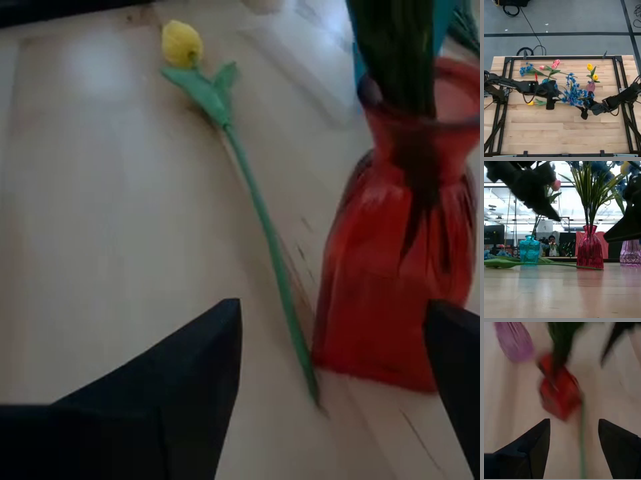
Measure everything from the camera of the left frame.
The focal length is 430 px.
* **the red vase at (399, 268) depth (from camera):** 0.123 m.
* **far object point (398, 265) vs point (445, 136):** Point (398, 265).
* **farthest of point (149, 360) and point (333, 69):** Point (333, 69).
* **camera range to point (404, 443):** 0.146 m.
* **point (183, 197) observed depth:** 0.256 m.
